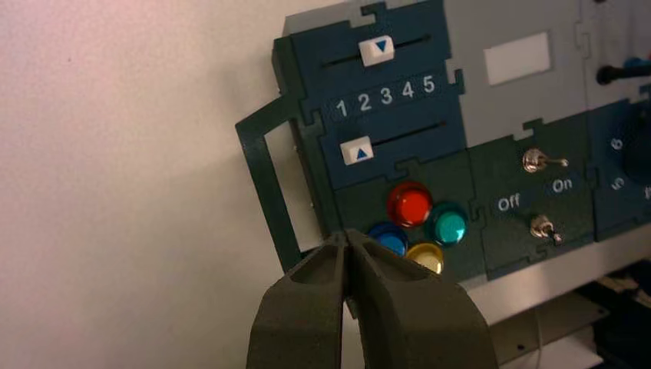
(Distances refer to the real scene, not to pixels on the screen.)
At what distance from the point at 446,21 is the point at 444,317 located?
0.208 m

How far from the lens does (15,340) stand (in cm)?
29.4

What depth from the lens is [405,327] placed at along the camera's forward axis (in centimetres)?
7.0

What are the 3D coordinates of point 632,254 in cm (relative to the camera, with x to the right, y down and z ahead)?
(36.6, 8.3, 39.2)

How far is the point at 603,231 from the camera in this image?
0.278 metres

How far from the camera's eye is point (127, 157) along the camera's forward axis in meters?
0.282

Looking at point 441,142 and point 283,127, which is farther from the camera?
point 283,127

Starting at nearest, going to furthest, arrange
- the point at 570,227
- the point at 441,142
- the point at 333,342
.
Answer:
the point at 333,342
the point at 441,142
the point at 570,227

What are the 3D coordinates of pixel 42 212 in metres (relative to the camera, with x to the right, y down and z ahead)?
(-0.238, 0.023, 0.278)

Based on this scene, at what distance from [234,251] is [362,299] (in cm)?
22.5

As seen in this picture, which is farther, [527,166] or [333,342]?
[527,166]

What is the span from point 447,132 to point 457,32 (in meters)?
0.066

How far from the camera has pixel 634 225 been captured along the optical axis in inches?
11.11

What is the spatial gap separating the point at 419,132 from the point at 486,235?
0.100 metres

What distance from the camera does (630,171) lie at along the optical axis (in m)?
0.266

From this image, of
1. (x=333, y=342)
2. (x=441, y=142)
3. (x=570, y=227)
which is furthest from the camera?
(x=570, y=227)

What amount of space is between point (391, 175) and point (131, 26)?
0.773 feet

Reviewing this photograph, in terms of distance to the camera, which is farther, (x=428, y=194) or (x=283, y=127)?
(x=283, y=127)

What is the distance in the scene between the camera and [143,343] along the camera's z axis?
31.5 cm

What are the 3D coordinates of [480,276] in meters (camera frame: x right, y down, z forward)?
(0.125, 0.073, 0.264)

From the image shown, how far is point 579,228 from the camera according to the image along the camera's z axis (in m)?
0.273

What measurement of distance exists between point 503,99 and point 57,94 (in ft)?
1.128

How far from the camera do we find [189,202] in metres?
0.297
